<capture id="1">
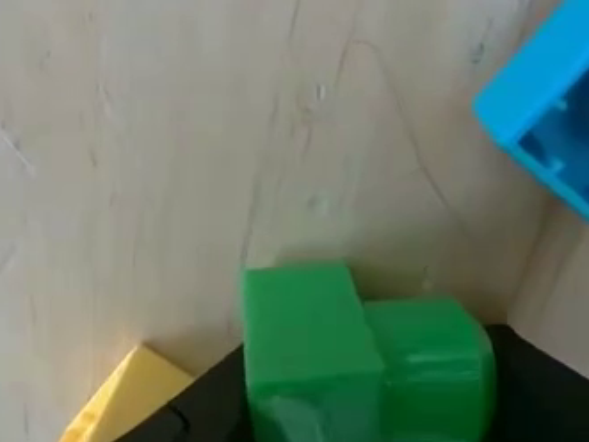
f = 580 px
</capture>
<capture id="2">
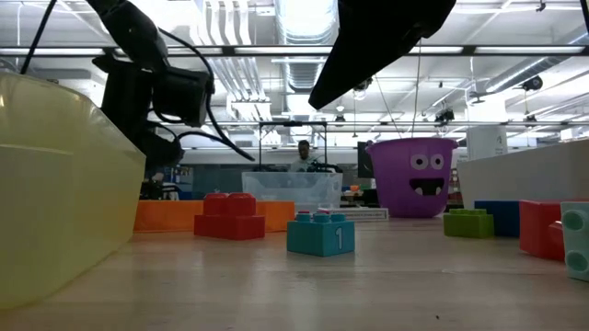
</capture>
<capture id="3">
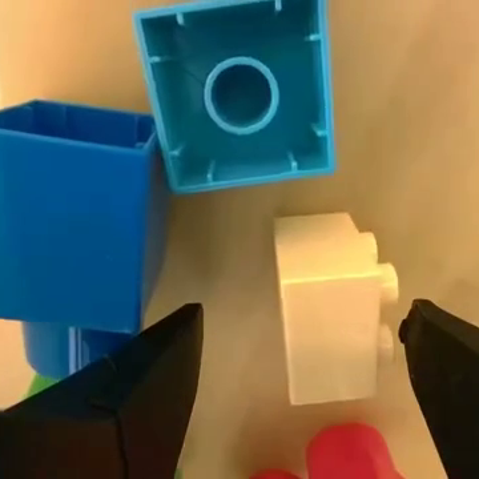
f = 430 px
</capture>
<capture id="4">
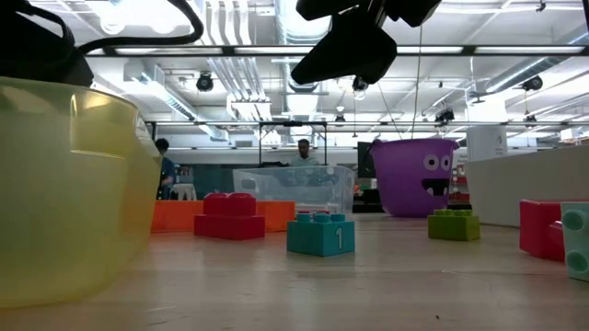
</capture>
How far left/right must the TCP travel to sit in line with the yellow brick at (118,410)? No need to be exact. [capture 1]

43 mm left

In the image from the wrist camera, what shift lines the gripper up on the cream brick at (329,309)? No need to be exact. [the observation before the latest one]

3 mm right, 13 mm up

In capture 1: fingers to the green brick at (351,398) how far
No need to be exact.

Approximately 36 mm

